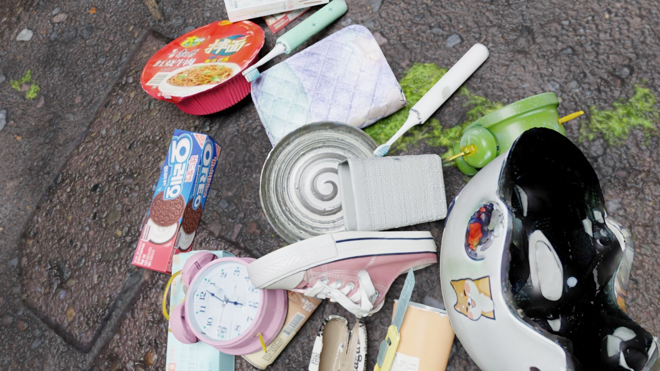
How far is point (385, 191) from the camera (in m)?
0.54
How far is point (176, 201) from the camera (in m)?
0.66
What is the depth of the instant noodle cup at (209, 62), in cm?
70.5
